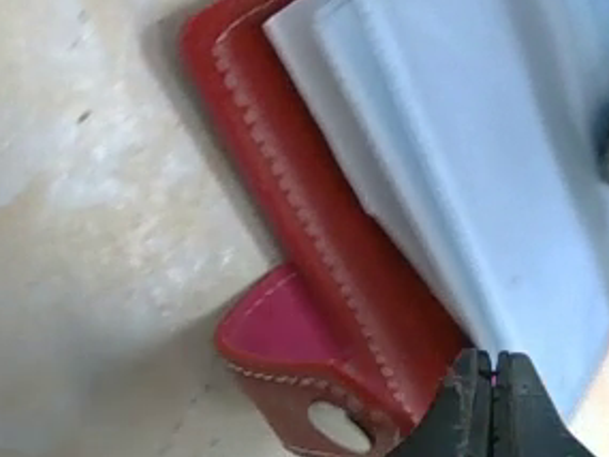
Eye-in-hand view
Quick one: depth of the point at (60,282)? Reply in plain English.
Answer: It's roughly 136 millimeters from the lens.
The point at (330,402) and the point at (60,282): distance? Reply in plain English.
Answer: My estimate is 41 millimeters.
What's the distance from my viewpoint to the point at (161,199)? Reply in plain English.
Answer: Maybe 143 millimeters.
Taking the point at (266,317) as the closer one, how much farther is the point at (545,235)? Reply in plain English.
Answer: The point at (545,235) is farther by 25 millimeters.
